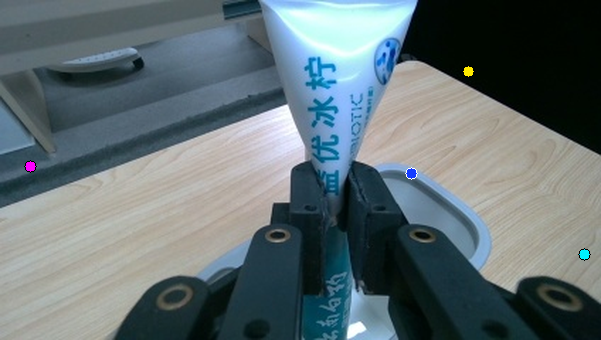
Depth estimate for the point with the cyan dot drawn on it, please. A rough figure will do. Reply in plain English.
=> Roughly 27 cm.
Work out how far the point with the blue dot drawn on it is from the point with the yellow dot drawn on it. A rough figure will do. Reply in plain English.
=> About 106 cm apart.
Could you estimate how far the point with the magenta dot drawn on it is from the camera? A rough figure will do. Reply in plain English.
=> It's about 111 cm away.
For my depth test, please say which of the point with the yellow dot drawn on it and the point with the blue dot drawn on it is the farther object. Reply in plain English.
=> The point with the yellow dot drawn on it is further.
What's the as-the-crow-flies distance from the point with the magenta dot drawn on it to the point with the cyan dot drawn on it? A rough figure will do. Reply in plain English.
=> Looks like 149 cm.
